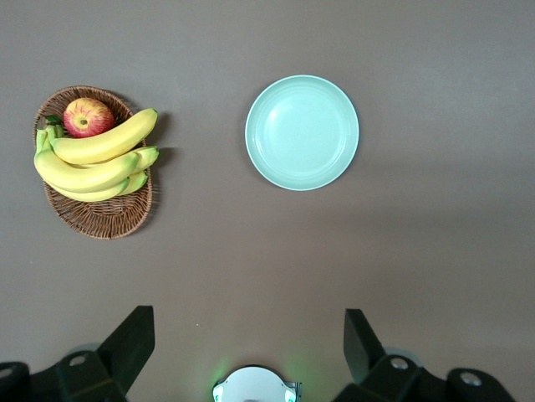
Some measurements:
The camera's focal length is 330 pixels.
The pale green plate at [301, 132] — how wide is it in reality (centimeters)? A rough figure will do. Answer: Probably around 20 cm.
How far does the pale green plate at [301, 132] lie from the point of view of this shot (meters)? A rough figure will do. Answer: Close to 0.59 m.
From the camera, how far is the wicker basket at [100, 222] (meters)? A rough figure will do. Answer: 0.63 m from the camera.
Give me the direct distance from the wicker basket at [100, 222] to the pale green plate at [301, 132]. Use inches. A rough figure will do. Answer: approx 17 in
